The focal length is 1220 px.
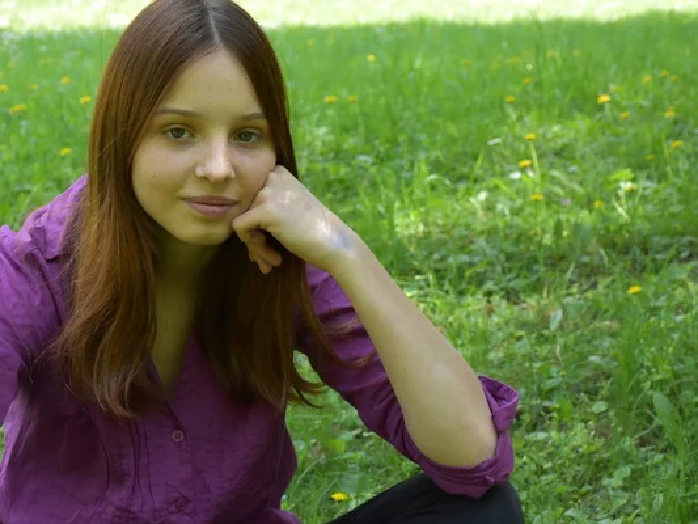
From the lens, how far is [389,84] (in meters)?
5.39

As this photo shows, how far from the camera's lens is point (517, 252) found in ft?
12.1

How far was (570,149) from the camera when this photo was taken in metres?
4.48

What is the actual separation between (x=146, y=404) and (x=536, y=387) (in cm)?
128

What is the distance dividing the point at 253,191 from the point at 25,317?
393 millimetres

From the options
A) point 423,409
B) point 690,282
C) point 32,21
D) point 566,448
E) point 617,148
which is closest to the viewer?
point 423,409

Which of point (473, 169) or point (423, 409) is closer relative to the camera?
point (423, 409)

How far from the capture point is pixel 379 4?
387 inches

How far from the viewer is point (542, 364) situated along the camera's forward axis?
2.99 meters

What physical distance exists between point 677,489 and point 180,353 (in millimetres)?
1009

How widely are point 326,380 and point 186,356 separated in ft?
0.87

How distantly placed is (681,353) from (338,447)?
0.83m

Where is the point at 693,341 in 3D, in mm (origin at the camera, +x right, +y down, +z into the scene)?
(809, 186, 2866)

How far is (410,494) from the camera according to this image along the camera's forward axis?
79.6 inches

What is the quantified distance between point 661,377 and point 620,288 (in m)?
0.54

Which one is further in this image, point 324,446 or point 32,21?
point 32,21

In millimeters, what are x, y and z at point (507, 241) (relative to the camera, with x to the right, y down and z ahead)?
(486, -62, 3749)

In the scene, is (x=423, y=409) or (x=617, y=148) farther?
(x=617, y=148)

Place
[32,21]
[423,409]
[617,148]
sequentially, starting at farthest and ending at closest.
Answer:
[32,21]
[617,148]
[423,409]

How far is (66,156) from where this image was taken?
15.3ft

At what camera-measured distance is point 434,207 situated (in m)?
4.04

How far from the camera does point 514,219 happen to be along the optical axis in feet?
12.8

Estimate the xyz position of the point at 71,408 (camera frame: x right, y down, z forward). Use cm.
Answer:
(-43, 23, 191)
